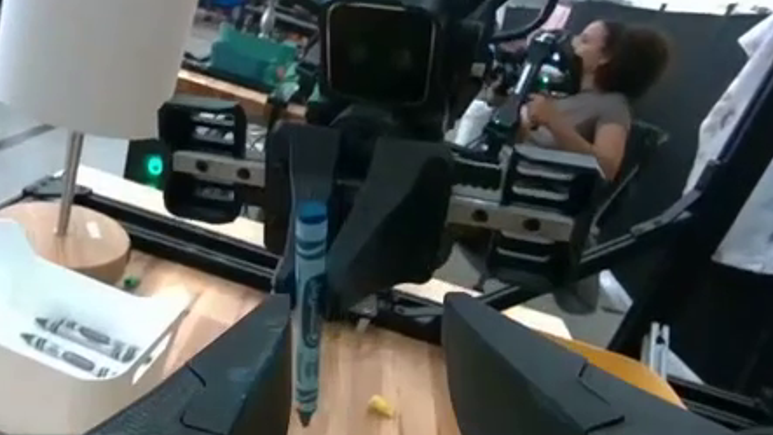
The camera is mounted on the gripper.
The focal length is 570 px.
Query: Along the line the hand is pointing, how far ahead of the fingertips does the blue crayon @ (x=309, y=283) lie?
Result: 57mm
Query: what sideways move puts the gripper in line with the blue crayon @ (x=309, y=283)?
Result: left: 14mm
